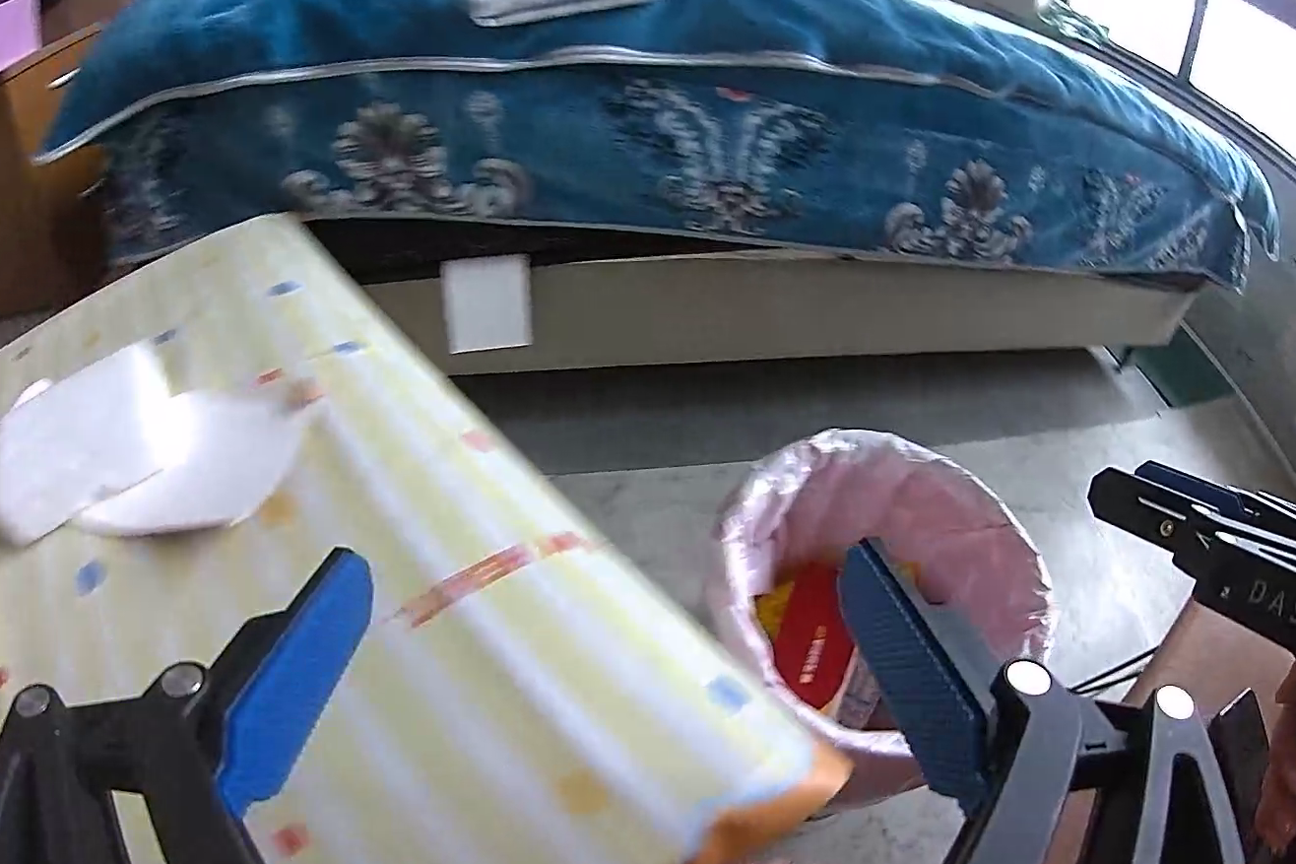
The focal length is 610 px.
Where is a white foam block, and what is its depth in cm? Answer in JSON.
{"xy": [483, 293], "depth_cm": 58.8}
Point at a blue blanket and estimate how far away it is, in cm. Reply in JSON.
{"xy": [794, 97], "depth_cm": 46.5}
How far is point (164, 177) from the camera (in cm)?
44.0
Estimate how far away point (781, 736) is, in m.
0.175
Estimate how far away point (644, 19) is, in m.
0.414
